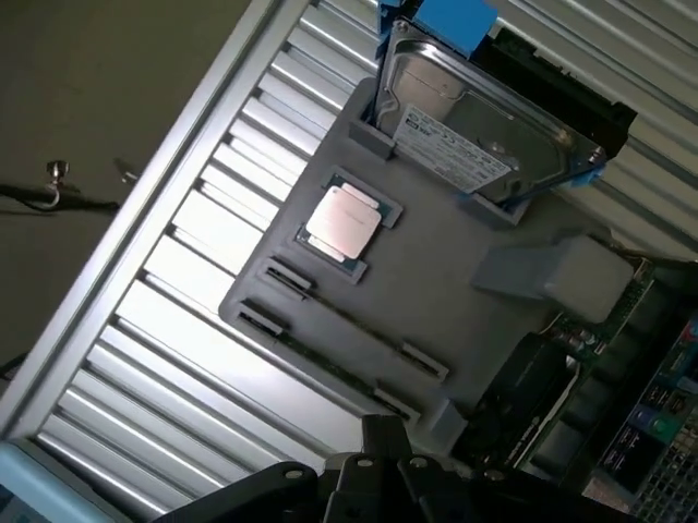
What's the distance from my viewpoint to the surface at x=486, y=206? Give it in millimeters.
about 273mm

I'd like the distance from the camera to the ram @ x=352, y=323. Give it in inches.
about 12in

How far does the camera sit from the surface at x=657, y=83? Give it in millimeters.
about 319mm

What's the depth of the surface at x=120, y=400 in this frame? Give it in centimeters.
about 32cm

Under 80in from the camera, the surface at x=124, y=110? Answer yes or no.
yes

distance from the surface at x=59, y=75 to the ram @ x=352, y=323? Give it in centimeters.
about 134cm

